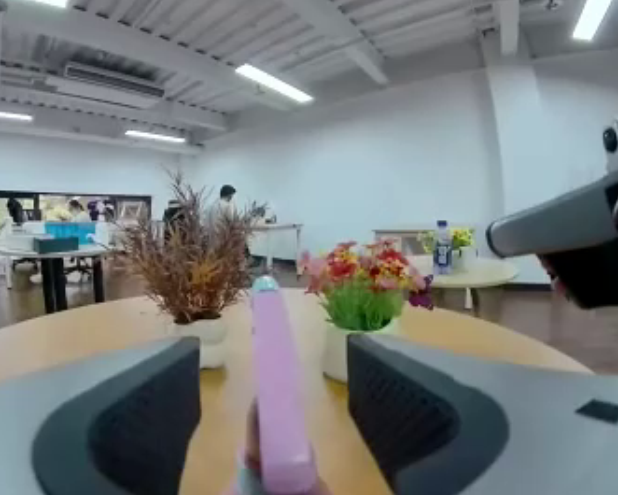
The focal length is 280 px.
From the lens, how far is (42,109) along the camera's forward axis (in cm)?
329.0

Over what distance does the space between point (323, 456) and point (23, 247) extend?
203.4 centimetres

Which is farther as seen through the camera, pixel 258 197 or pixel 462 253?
pixel 258 197

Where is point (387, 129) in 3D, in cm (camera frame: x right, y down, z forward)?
(125.9, -179.8, 410.3)

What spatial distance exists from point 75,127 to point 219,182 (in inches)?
125.29

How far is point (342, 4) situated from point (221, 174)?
4331 mm

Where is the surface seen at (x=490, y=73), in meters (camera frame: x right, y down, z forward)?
(2.629, -2.311, 3.189)

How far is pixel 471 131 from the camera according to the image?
11.696 feet

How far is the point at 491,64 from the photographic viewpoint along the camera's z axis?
3144 mm

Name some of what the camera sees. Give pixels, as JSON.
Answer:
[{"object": "bottle", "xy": [280, 488]}]

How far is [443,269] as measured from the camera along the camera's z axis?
119.9 centimetres

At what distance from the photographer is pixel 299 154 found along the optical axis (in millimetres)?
4889

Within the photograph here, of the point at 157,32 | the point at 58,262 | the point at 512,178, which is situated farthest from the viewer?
the point at 512,178

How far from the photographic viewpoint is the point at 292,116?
4.862 meters

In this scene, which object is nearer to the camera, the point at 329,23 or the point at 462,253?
the point at 462,253

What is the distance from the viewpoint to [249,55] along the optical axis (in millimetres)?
3331

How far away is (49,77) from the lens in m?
2.378

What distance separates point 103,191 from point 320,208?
14.167 feet
